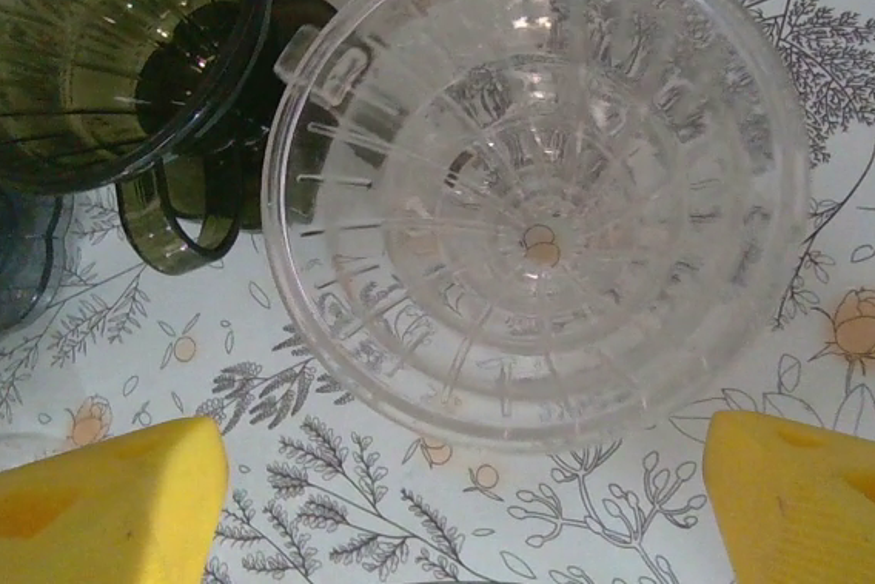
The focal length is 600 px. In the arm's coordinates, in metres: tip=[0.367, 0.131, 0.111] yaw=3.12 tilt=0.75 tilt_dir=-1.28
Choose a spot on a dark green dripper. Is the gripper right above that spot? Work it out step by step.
Dark green dripper: at (107, 6)
Where the gripper would land: (548, 410)
Error right in the picture ≈ -0.125 m
Error up in the picture ≈ 0.124 m
Picture right, in the arm's axes = (cos(yaw), sin(yaw)) = (cos(3.12), sin(3.12)) = (-1.000, 0.022)
Picture up, in the arm's axes = (-sin(yaw), cos(yaw)) = (-0.022, -1.000)
Move = error right × picture right + error up × picture up = -0.125 × (-1.000, 0.022) + 0.124 × (-0.022, -1.000) = (0.122, -0.127) m
New position = tip + move = (0.367, 0.131) + (0.122, -0.127) = (0.489, 0.004) m
Length of the move = √(0.122² + (-0.127)²) = 0.176 m
Lined up (within 0.02 m)? 0.176 ≥ 0.02, so no
